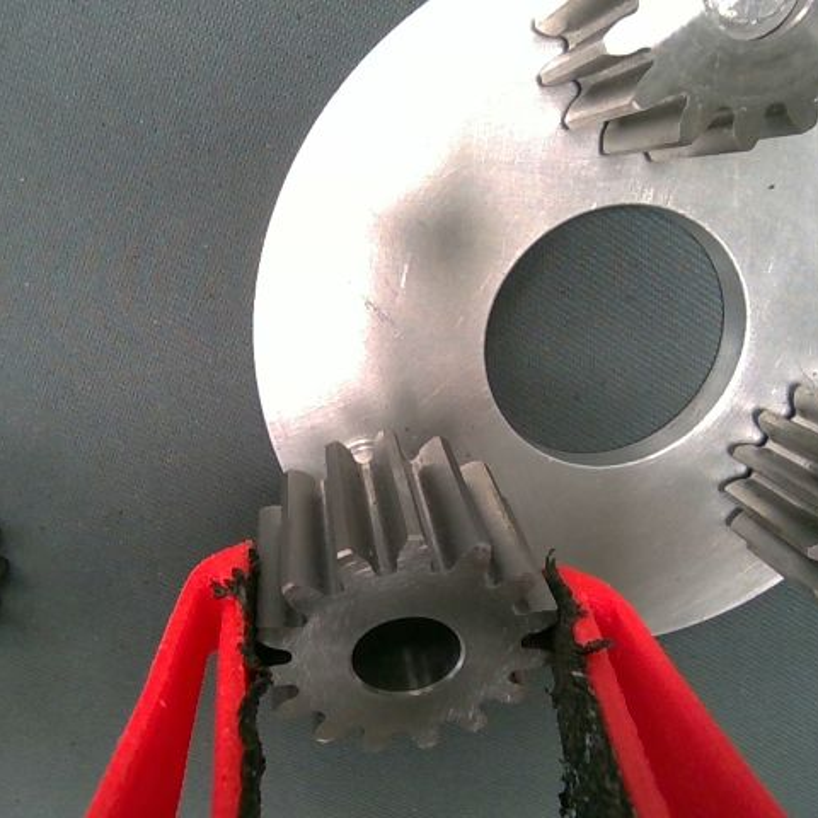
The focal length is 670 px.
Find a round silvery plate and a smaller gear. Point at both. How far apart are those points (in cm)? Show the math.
Round silvery plate: pixel (391, 307), depth: about 12.6 cm
Smaller gear: pixel (401, 624), depth: about 9.4 cm
Offset across the image: about 5.0 cm
Depth offset = 12.6 - 9.4 = 3.2 cm
Total distance = sqrt(offset across the image^2 + depth offset^2) = sqrt(5.0^2 + 3.2^2) = 5.9 cm
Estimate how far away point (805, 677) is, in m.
0.166
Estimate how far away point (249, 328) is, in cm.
13.2
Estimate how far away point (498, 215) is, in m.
0.121
